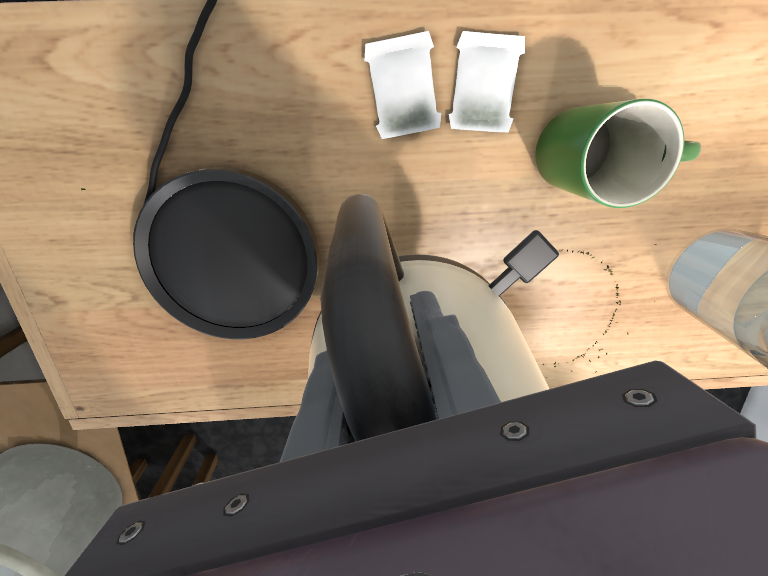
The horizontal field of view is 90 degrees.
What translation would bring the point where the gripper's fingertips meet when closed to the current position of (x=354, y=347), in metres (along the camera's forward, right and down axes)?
(-0.092, -0.011, -0.003)

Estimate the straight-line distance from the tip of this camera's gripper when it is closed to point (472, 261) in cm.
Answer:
26.1

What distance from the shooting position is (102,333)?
1.433 ft

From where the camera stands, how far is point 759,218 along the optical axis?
0.420 meters

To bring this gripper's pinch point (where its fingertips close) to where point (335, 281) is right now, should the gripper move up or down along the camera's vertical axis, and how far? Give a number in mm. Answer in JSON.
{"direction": "up", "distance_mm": 20}

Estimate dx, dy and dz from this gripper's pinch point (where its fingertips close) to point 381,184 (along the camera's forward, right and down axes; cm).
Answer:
(20.2, -0.6, -12.2)

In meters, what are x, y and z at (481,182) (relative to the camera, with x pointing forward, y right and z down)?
(0.390, 0.100, -0.108)

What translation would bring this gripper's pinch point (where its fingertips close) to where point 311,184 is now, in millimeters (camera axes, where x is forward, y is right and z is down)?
(198, -76, -122)

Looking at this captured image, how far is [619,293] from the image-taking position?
1.470 feet

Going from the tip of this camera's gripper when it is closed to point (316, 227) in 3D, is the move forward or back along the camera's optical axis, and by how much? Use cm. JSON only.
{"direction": "forward", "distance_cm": 21.6}

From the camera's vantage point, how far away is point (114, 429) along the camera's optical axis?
98.7cm

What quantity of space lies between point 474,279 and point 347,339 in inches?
6.90

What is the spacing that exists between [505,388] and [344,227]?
0.305ft

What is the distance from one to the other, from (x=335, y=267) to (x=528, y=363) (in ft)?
0.419

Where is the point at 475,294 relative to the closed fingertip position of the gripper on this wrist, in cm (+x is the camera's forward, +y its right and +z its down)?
(4.7, 5.2, -1.4)

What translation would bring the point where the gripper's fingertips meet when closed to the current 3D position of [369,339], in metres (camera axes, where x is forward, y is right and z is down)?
(-0.092, -0.007, -0.005)

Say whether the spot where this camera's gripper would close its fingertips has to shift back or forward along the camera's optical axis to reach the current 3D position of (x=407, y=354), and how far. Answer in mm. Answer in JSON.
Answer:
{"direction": "back", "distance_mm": 89}

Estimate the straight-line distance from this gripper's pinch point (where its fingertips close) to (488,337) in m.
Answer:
0.050

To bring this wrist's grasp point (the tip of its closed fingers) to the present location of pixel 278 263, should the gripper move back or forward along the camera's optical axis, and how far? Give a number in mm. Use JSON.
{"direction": "forward", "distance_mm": 212}

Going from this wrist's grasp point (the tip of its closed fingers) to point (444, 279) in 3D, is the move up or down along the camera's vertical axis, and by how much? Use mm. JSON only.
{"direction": "up", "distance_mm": 23}
